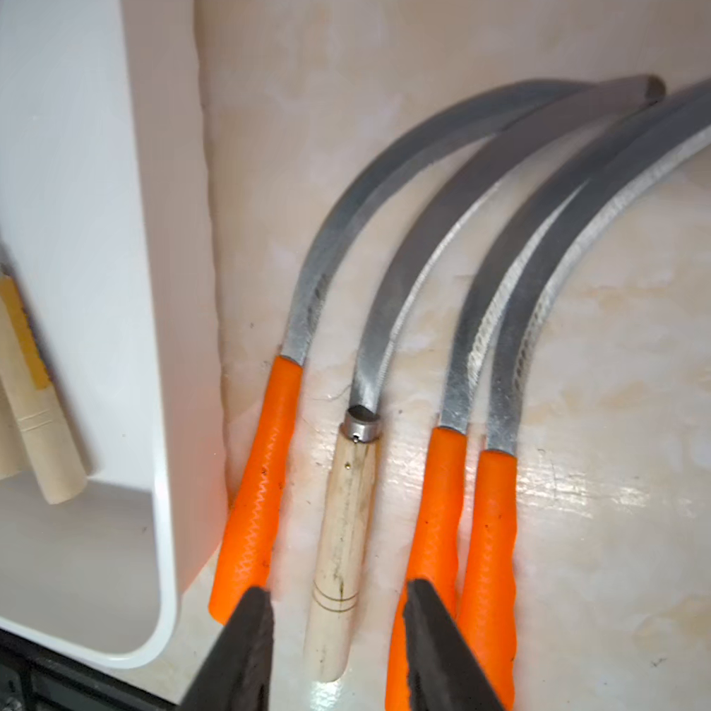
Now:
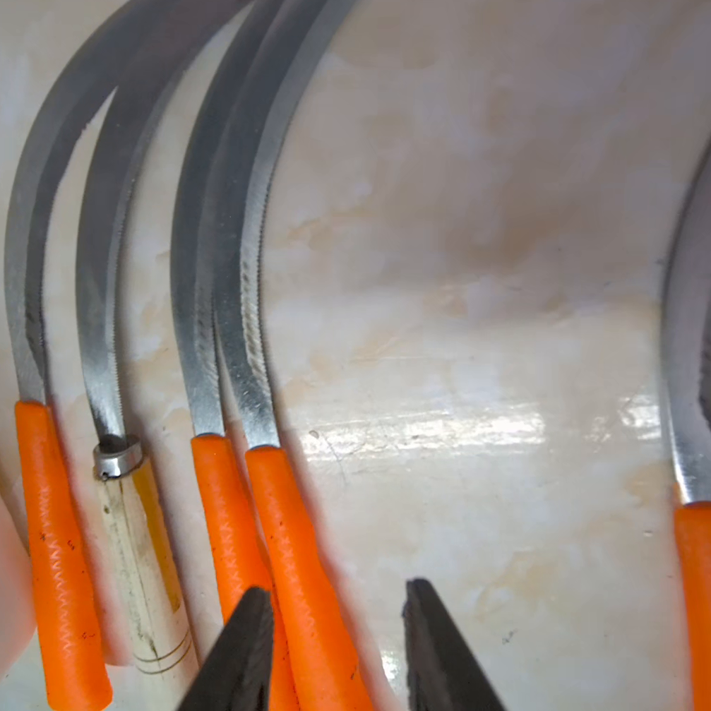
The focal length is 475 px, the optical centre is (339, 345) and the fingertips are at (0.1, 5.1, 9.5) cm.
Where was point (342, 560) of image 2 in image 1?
[524, 561]
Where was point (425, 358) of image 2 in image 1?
[669, 418]
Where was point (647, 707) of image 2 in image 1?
out of view
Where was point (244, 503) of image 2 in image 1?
[459, 492]
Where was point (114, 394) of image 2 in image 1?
[378, 375]
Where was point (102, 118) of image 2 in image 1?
[458, 164]
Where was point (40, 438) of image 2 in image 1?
[287, 391]
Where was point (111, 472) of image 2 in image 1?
[359, 437]
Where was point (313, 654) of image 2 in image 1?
[479, 634]
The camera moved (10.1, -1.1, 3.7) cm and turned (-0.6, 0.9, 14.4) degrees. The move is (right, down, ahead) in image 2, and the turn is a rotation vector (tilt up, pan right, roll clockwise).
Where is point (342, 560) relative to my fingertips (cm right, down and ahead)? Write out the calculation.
Same point in image 1: (524, 561)
Lens distortion: small
Without the rotation = (524, 561) rotated by (0.6, -0.9, -14.4) degrees = (561, 502)
Shift in x = 561 - 342 = 219 px
Pixels from centre = 561 - 339 = 222 px
Depth = (focal length * move right - pixels from centre * move ahead) / shift = (475 * 10.1 - 222 * 3.7) / 219 = (4797.5 - 821.4) / 219 = 3976.1 / 219 = 18.2 cm
Right of the camera ~ 0.1 cm
Down from the camera ~ 7.7 cm
From the fingertips = (right, down, depth) - fingertips = (0.1, 7.7, 18.2) - (0.1, 5.1, 9.5) = (0.0, 2.6, 8.7) cm
Would closing now pinch that exact spot? no
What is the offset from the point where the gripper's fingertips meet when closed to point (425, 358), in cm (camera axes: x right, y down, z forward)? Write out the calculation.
Same point in image 1: (669, 418)
Lens distortion: small
Without the rotation = (669, 418) rotated by (0.6, -0.9, -14.4) degrees = (665, 330)
Shift in x = 665 - 425 = 240 px
Pixels from centre = 665 - 339 = 326 px
Depth = (focal length * move right - pixels from centre * move ahead) / shift = (475 * 10.1 - 326 * 3.7) / 240 = (4797.5 - 1206.2) / 240 = 3591.3 / 240 = 15.0 cm
Right of the camera = (x - centre x) * depth / focal length = (425 - 339) * 15.0 / 475 = 2.7 cm
Down from the camera = (y - centre y) * depth / focal length = (358 - 345) * 15.0 / 475 = 0.4 cm
From the fingertips = (right, down, depth) - fingertips = (2.7, 0.4, 15.0) - (0.1, 5.1, 9.5) = (2.6, -4.7, 5.5) cm
Would closing now pinch that exact spot? no
